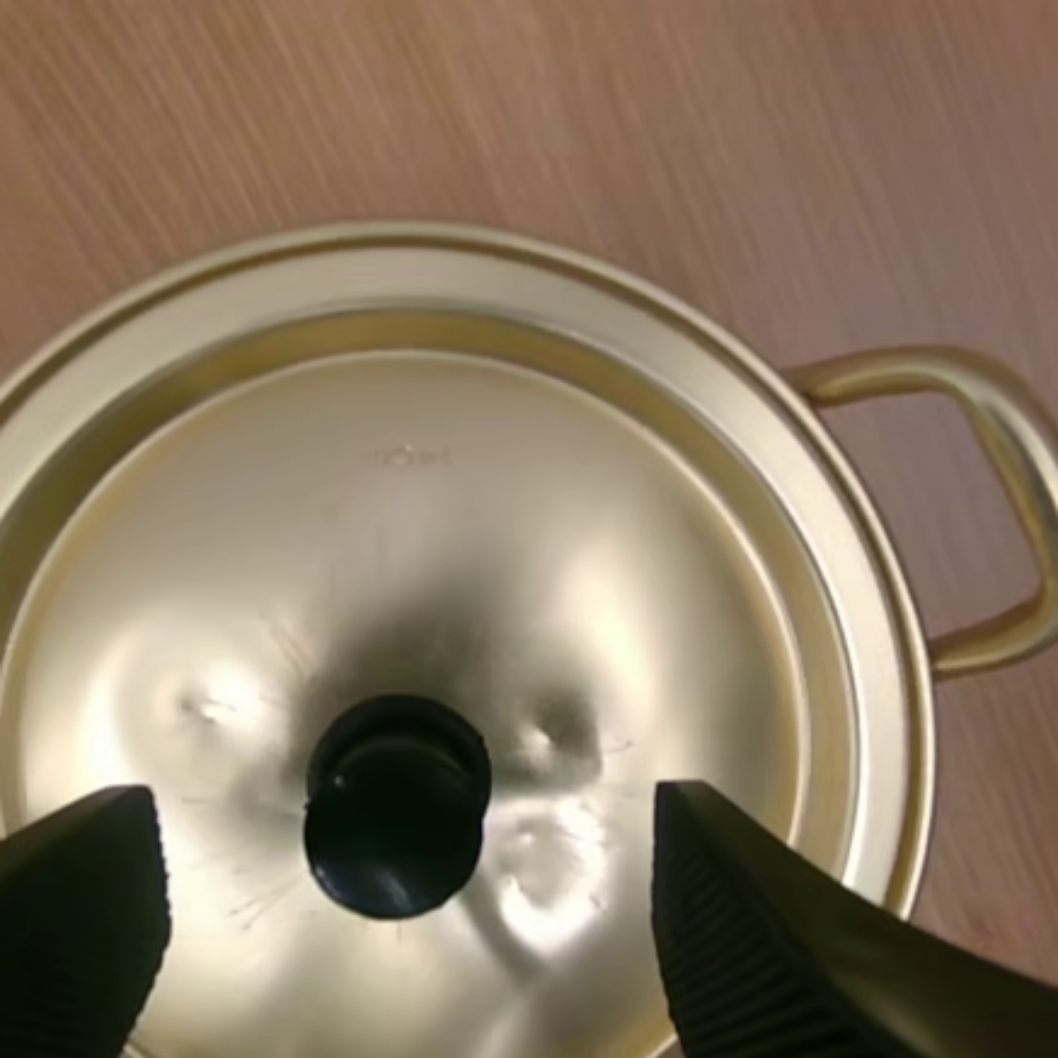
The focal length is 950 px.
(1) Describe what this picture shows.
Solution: A gold-coloured pot is seen from above with its lid on, and a looped handle sticks out on the right. The lid has a round black knob and some dents and scratches. Two dark gripper fingers reach in from the bottom corners, on either side of the knob.
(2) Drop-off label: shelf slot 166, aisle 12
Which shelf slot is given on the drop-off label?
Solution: The label gives shelf slot 166.
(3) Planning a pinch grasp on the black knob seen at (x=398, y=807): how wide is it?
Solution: 24 mm.
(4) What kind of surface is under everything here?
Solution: A brown wood-grain surface
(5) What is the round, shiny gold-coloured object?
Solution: A metal pot with its lid on
